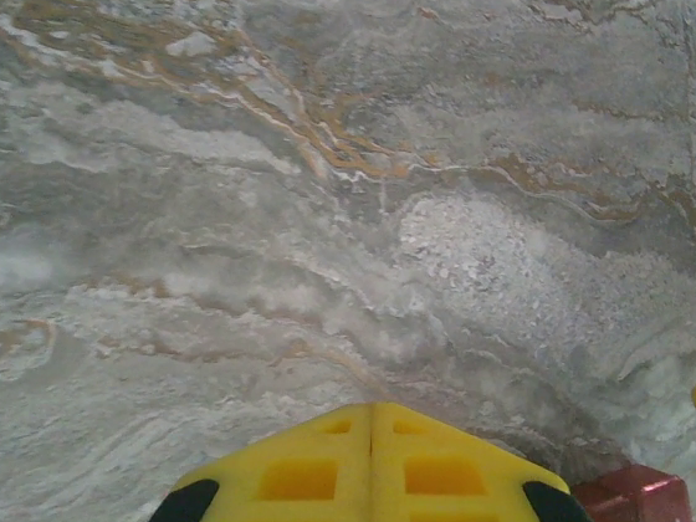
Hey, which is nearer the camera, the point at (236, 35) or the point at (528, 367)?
the point at (236, 35)
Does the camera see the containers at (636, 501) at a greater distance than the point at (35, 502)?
yes
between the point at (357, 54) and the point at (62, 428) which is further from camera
the point at (357, 54)
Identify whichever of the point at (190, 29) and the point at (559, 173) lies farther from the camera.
the point at (559, 173)
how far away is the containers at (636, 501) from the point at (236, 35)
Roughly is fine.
23 centimetres
